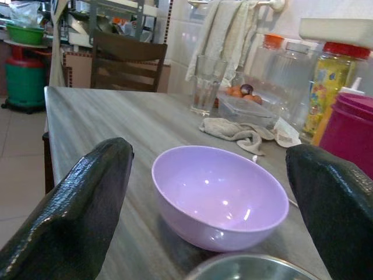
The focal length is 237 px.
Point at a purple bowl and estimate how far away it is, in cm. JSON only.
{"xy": [218, 196], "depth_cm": 27.8}
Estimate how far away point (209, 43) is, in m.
1.023
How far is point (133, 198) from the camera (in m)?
0.274
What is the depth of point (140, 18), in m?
1.231
